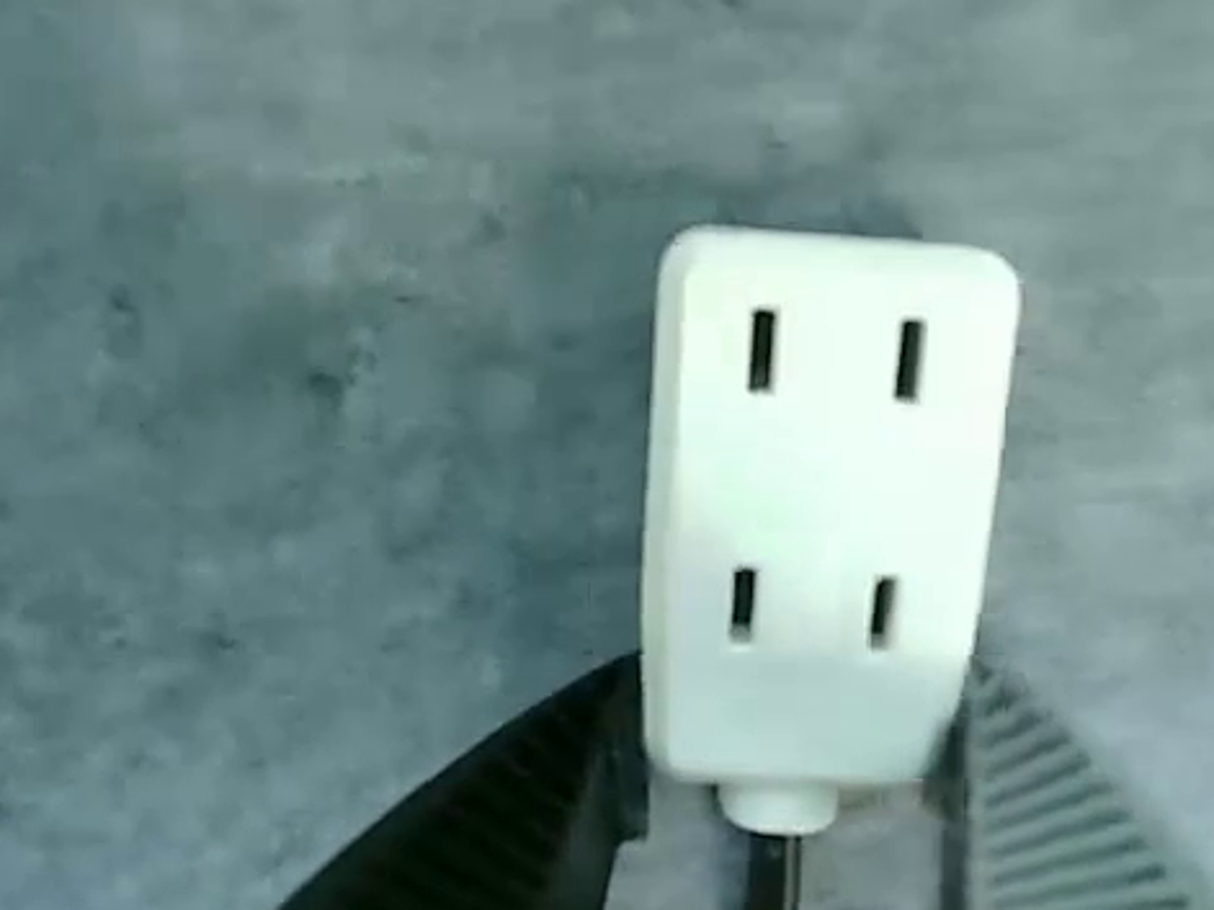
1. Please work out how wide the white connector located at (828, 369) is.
0.03 m
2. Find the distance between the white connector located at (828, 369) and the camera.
0.10 m
